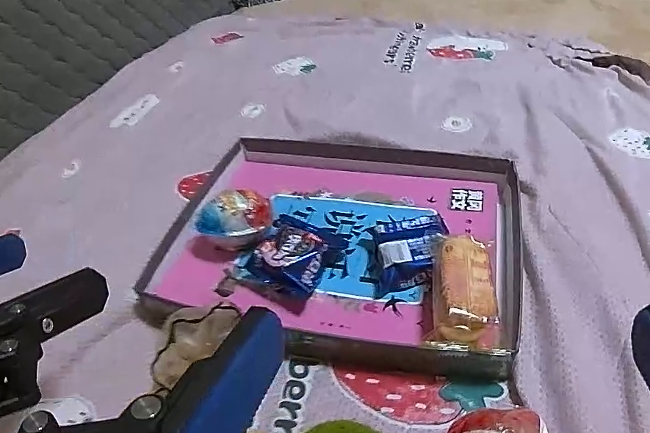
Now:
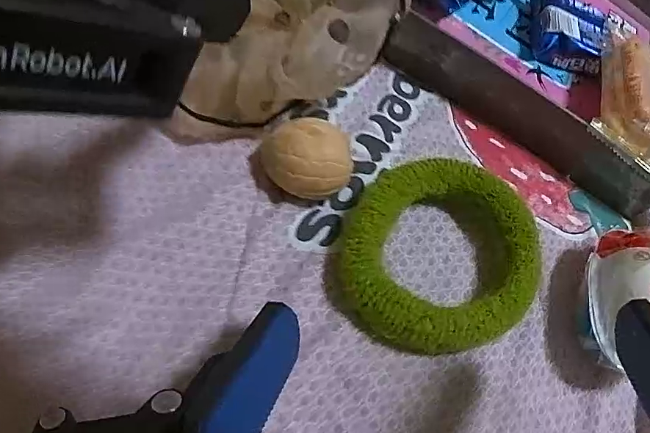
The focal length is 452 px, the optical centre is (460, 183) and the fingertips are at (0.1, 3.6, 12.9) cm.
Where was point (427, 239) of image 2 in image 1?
out of view
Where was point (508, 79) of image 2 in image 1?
[352, 342]
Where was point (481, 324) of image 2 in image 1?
out of view
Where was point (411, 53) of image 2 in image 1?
[291, 346]
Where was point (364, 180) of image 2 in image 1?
out of view
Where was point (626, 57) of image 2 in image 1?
[440, 268]
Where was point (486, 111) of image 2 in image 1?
[357, 362]
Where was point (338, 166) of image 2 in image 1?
out of view
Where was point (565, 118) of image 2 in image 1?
[403, 349]
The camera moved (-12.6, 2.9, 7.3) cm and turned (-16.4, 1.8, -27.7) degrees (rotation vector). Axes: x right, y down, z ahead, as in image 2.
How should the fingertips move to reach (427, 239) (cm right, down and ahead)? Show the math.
Same point in image 1: out of view, so can't triangulate
Estimated depth ≈ 17.6 cm
Right of the camera = (x − centre x) × depth ÷ focal length = (427 − 460) × 17.6 ÷ 452 = -1.3 cm
Down from the camera = (y − centre y) × depth ÷ focal length = (239 − 183) × 17.6 ÷ 452 = 2.2 cm
From the fingertips = (right, down, depth) − fingertips = (-1.3, 2.2, 17.6) − (0.1, 3.6, 12.9) = (-1.4, -1.4, 4.7) cm
Would the fingertips close on that exact spot? no
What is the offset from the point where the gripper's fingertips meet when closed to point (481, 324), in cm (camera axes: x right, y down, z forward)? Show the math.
Same point in image 1: out of view, so can't triangulate
Estimated depth ≈ 14.7 cm
Right of the camera ≈ 0.7 cm
Down from the camera ≈ 4.8 cm
From the fingertips = (right, down, depth) − fingertips = (0.7, 4.8, 14.7) − (0.1, 3.6, 12.9) = (0.6, 1.2, 1.8) cm
Would the fingertips close on that exact spot? maybe
